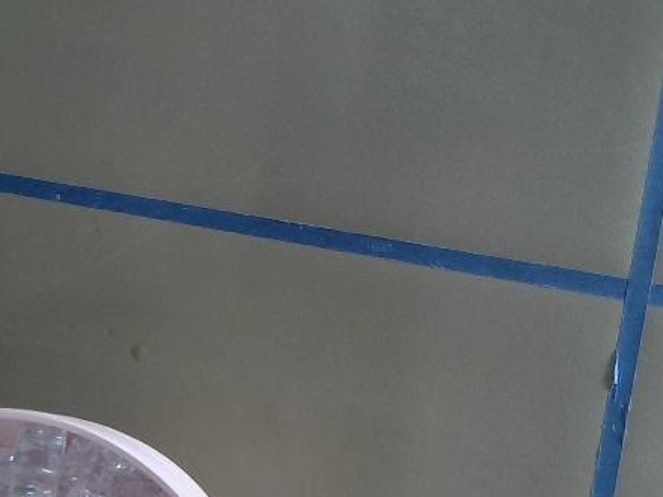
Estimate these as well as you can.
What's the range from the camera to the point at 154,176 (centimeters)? 36
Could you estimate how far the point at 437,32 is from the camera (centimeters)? 35
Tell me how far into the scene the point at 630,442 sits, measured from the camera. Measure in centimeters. 32
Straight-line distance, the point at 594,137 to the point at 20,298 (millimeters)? 298
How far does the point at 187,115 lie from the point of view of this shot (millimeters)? 359
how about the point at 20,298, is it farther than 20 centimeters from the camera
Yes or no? Yes
